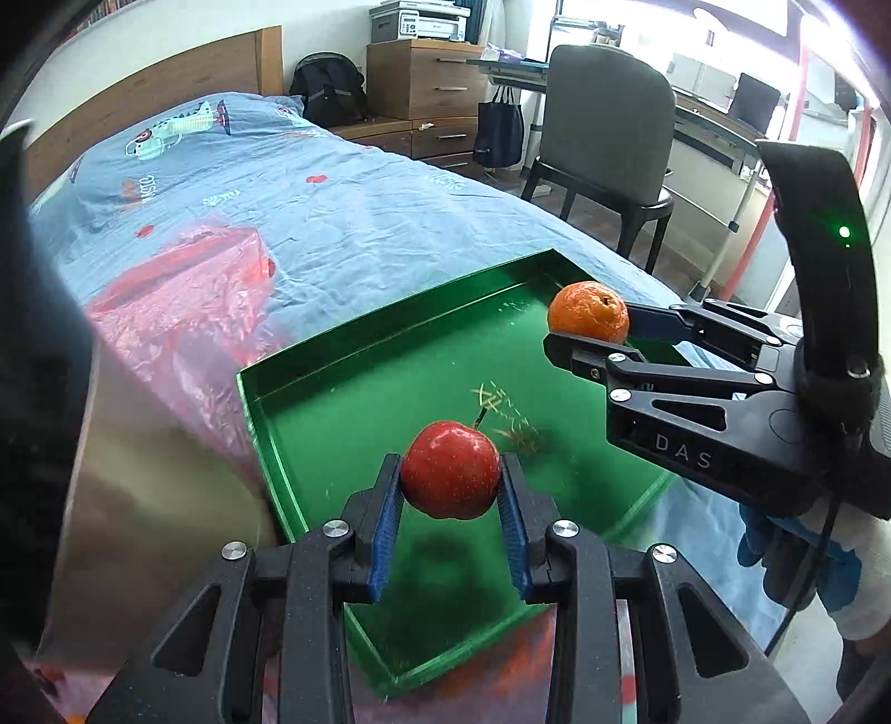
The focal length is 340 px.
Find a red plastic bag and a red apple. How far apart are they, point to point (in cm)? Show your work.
Red plastic bag: pixel (184, 301), depth ≈ 28.1 cm
Red apple: pixel (450, 477), depth ≈ 9.7 cm
Offset in the image plane ≈ 30.3 cm
Depth offset = 28.1 − 9.7 = 18.4 cm
Straight-line distance = √(offset in the image plane² + depth offset²) = √(30.3² + 18.4²) = 35.4 cm
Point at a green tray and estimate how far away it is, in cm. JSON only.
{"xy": [346, 357], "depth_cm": 25.6}
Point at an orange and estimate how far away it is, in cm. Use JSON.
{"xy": [588, 319], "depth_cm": 15.4}
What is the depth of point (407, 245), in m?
0.35
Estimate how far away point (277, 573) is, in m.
0.06
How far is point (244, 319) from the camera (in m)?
0.23
